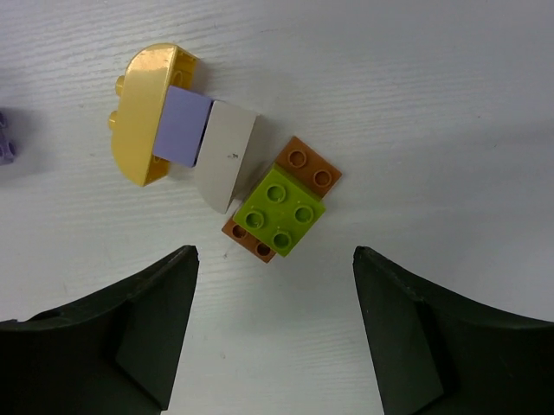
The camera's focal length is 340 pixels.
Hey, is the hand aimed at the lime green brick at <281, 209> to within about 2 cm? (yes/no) yes
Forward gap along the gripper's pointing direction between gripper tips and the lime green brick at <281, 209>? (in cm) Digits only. 1.9
